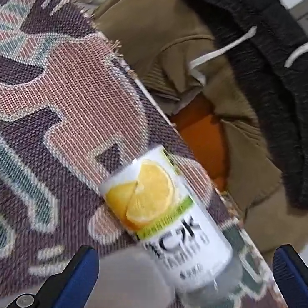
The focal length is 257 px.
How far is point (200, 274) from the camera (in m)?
0.181
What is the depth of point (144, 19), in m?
0.357
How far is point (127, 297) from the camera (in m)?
0.140
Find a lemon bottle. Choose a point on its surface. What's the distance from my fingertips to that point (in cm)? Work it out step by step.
Where the fingertips would meet: pixel (186, 250), depth ~ 12.9 cm
Lemon bottle: pixel (168, 218), depth ~ 17.7 cm
Forward = object depth - fingertip depth = 17.7 - 12.9 = 4.8 cm
Right of the fingertips ~ -1.2 cm
Down from the fingertips ~ -0.9 cm
Straight-line distance = sqrt(forward**2 + right**2 + down**2) = sqrt(4.8**2 + (-1.2)**2 + (-0.9)**2) = 5.0 cm
